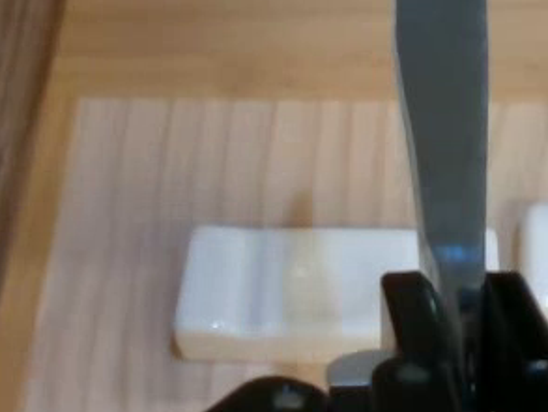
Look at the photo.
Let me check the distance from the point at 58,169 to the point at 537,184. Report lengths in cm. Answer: The distance of the point at 58,169 from the point at 537,184 is about 17.7 centimeters.
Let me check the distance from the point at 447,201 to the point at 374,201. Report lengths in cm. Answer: The distance of the point at 447,201 from the point at 374,201 is about 23.0 centimeters.
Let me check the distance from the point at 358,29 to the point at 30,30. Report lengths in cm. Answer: The distance of the point at 358,29 from the point at 30,30 is about 11.9 centimeters.
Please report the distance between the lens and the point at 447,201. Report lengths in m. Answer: The point at 447,201 is at a depth of 0.177 meters.
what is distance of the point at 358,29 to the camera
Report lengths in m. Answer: The point at 358,29 is at a depth of 0.386 meters.
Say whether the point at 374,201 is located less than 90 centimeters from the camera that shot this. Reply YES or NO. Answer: YES
